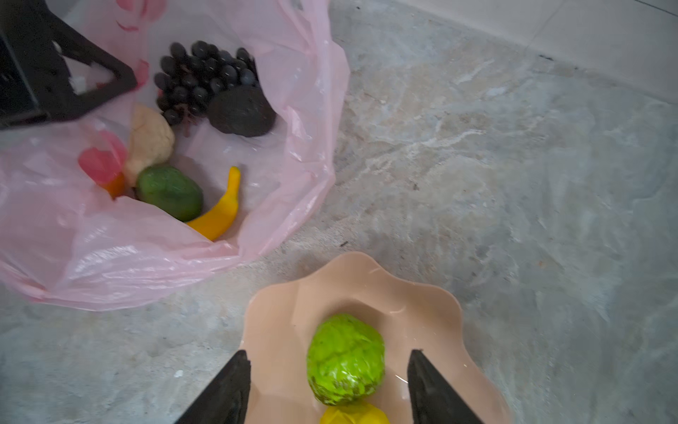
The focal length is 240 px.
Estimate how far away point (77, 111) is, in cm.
16.5
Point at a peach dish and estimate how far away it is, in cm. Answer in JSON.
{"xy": [279, 301], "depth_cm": 23.3}
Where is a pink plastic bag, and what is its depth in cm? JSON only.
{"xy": [110, 257], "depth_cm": 18.9}
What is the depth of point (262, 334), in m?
0.231
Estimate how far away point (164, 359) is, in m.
0.265
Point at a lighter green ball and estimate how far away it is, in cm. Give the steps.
Location: (345, 359)
Opposite edges: (306, 359), (384, 359)
Apparent size = 384 - 306 = 78 px
Physical size ≈ 6.9 cm
Distance = focal length * physical size / apparent size = 240 * 6.9 / 78 = 21.2 cm
